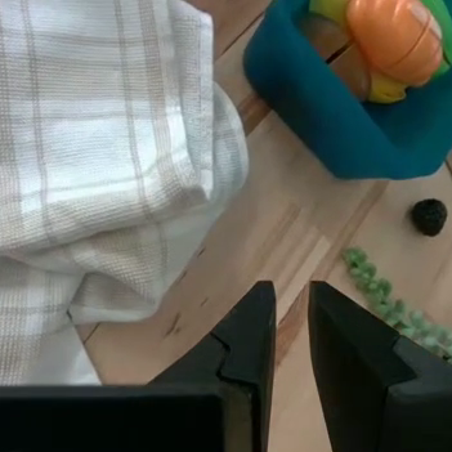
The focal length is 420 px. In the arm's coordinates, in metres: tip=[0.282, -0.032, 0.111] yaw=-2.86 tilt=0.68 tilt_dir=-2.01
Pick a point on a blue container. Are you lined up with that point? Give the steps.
Blue container: pixel (374, 141)
Where the gripper would land, going straight down: (167, 297)
Error right in the picture: about 0.090 m
Error up in the picture: about 0.081 m
Picture right, in the arm's axes = (cos(yaw), sin(yaw)) = (cos(-2.86), sin(-2.86)) = (-0.961, -0.278)
Picture up, in the arm's axes = (-sin(yaw), cos(yaw)) = (0.278, -0.961)
Move = error right * picture right + error up * picture up = 0.090 * (-0.961, -0.278) + 0.081 * (0.278, -0.961) = (-0.064, -0.103) m
Goal = tip + move = (0.282, -0.032) + (-0.064, -0.103) = (0.218, -0.135) m
Length of the move = sqrt((-0.064)^2 + (-0.103)^2) = 0.121 m
Lined up (within 0.02 m)? 0.121 >= 0.02, so no
